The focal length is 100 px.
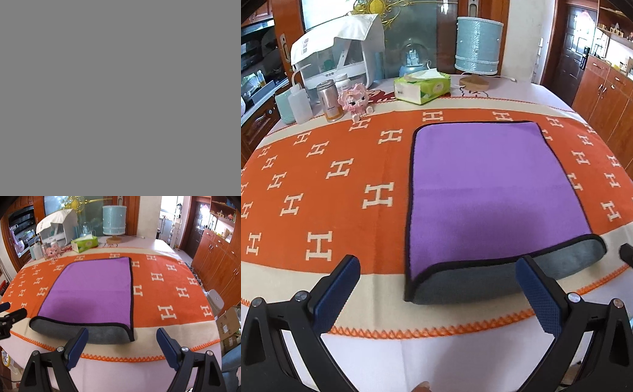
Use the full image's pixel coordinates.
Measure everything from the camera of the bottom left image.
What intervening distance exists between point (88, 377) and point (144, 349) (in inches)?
5.48

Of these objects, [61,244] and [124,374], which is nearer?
[124,374]

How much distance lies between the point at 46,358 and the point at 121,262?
1.271ft

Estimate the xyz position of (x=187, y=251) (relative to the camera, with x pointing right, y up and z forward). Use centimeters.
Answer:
(209.6, 141.4, 238.0)

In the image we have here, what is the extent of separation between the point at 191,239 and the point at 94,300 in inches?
130.38

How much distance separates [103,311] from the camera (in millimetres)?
245

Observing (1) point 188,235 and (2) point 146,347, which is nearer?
(2) point 146,347

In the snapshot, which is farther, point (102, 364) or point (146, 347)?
point (146, 347)

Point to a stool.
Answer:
[216, 302]

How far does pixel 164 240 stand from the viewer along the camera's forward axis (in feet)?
8.840

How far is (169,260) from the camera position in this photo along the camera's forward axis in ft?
1.456

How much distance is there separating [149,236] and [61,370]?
86.5cm

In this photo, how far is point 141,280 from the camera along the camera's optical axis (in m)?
0.328

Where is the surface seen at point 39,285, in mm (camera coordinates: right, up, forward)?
(-351, 43, 319)

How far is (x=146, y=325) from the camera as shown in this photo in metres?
0.223

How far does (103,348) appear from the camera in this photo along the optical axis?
18.7 centimetres

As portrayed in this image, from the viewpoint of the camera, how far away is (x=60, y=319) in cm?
22.2

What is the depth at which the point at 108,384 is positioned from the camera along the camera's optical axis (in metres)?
0.134
